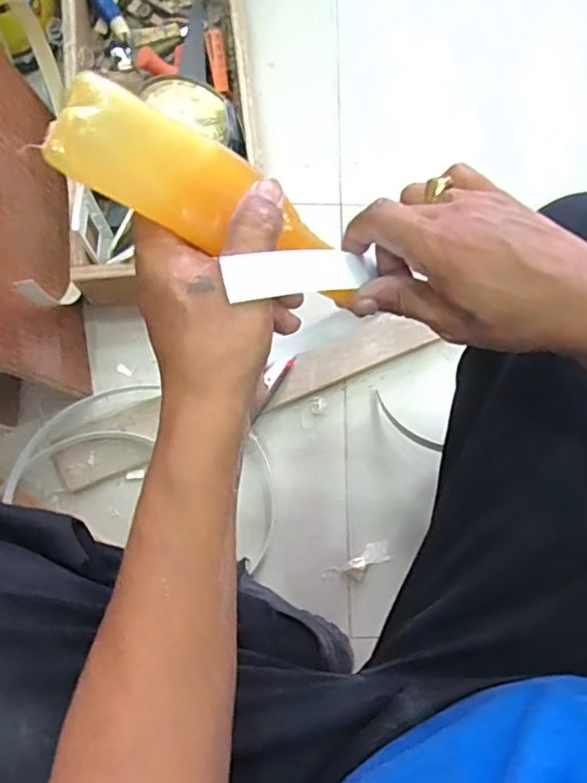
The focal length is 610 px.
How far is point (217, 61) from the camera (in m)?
0.880
